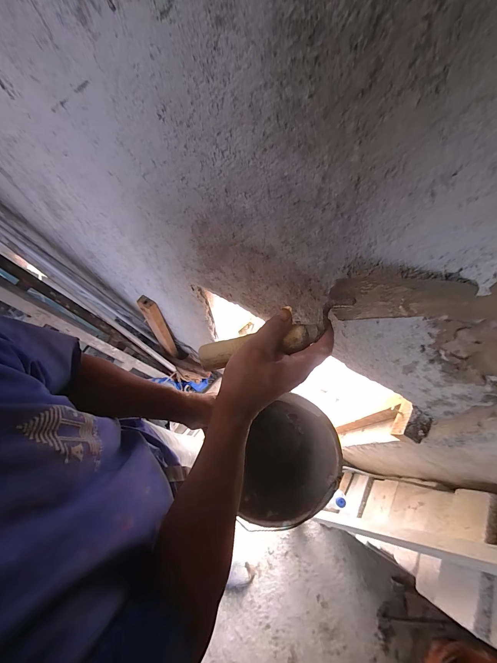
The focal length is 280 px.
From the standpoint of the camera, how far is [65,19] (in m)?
0.261

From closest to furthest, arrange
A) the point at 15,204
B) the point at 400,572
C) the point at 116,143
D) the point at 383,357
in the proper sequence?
the point at 116,143 < the point at 383,357 < the point at 15,204 < the point at 400,572

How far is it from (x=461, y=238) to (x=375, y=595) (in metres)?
1.337

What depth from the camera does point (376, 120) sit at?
0.648ft

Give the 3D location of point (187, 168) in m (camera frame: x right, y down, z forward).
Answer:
(-0.075, -0.199, 0.339)

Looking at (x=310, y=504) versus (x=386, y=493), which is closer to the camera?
(x=310, y=504)

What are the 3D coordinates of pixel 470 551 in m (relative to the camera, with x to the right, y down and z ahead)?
(0.327, 0.324, 0.409)

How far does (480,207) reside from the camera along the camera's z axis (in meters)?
0.209

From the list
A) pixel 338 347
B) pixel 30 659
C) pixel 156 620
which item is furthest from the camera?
pixel 338 347

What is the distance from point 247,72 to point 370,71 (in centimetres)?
9.7

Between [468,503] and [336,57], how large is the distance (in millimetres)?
691

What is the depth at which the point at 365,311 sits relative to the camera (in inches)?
12.88

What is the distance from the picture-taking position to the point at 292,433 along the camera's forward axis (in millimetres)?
697

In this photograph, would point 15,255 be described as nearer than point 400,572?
Yes

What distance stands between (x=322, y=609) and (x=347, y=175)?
139.8cm

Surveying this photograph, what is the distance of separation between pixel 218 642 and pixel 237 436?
1221mm

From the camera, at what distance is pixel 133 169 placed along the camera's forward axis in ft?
1.317

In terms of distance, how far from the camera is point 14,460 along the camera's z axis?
0.201 metres

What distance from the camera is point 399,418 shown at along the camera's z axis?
562 mm

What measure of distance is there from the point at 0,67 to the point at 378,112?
1.636 ft

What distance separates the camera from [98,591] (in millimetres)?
201

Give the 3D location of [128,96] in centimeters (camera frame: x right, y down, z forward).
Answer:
(-13.0, -25.3, 29.9)
